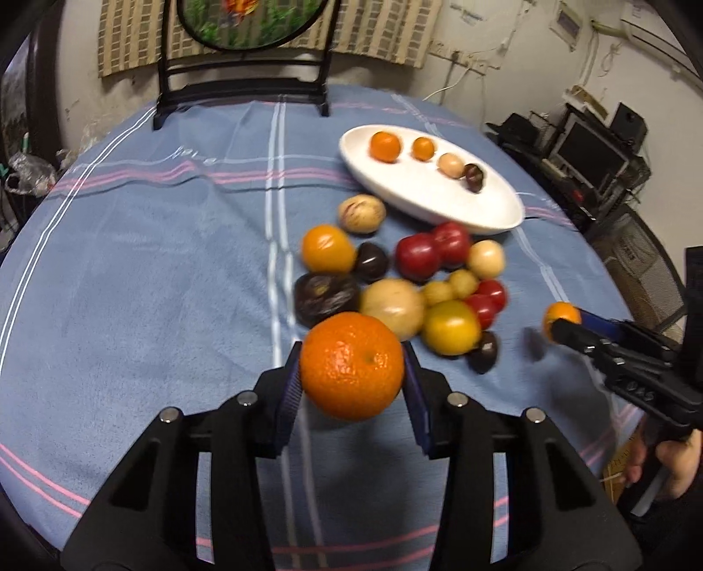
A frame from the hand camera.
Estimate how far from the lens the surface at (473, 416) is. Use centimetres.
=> 7 cm
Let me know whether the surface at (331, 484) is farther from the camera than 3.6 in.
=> yes
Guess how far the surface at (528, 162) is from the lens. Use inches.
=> 38 in
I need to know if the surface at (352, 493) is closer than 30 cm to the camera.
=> yes
